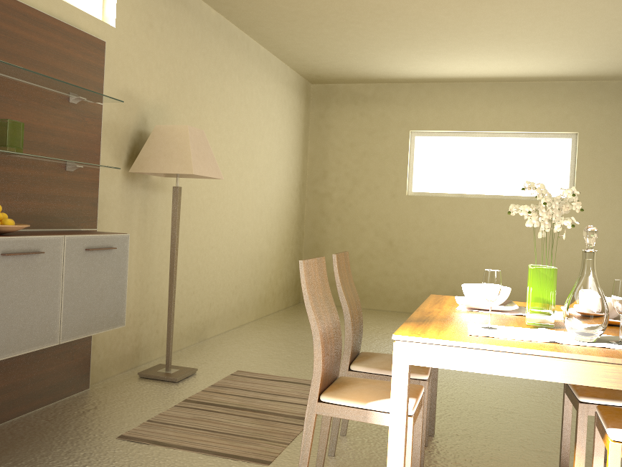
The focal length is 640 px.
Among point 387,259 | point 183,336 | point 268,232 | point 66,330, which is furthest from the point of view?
point 387,259

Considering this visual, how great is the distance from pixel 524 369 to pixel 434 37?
4669 millimetres

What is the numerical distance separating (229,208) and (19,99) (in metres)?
3.01

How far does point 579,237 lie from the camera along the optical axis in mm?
7741

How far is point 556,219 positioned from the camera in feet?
8.76

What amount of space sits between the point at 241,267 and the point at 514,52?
359 centimetres

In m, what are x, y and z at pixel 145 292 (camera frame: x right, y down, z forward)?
(-1.26, 0.45, 4.81)

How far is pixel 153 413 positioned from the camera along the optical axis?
12.2ft

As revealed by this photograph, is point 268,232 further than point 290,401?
Yes

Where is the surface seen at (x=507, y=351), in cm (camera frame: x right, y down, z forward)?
(67, 40, 220)

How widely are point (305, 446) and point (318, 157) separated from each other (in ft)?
20.7

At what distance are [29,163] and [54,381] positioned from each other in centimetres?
131

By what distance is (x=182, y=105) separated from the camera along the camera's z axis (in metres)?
5.19

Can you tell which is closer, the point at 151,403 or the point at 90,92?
the point at 90,92

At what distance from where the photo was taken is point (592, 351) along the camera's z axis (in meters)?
2.20

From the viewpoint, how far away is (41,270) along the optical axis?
3.12m

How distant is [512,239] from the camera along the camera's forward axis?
7959mm

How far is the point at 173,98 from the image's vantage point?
199 inches

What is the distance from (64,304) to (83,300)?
0.16 meters

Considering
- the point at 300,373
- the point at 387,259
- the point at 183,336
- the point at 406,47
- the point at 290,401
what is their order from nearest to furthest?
the point at 290,401 → the point at 300,373 → the point at 183,336 → the point at 406,47 → the point at 387,259

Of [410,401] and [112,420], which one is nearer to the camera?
[410,401]

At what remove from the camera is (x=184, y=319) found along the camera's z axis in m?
5.45

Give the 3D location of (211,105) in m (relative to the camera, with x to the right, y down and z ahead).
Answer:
(-0.89, -1.15, 5.72)
